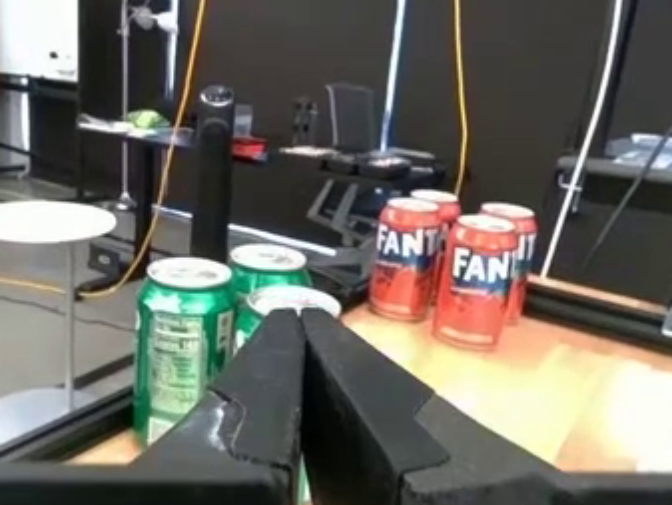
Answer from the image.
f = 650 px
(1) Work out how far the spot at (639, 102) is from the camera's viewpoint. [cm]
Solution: About 269.9 cm.
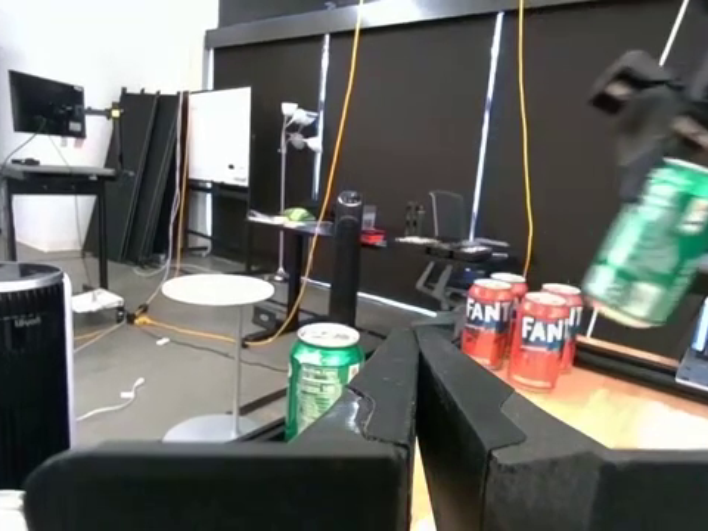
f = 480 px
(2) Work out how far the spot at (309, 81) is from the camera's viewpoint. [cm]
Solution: About 382.5 cm.
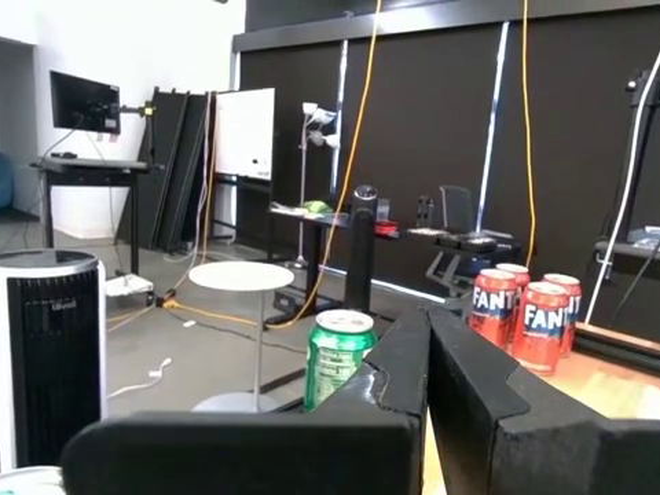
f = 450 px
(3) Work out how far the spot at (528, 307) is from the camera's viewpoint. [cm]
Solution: About 61.1 cm.
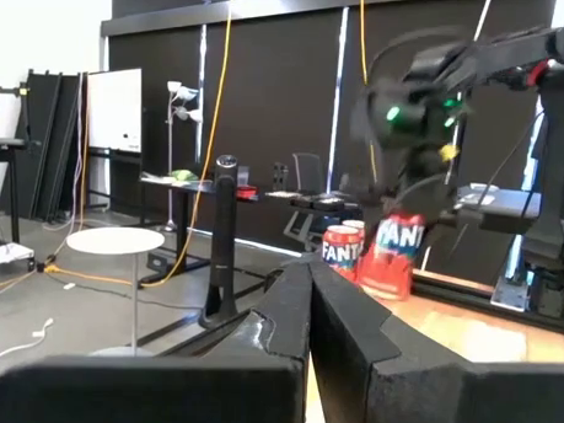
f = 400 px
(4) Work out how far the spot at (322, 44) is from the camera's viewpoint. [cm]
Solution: About 310.4 cm.
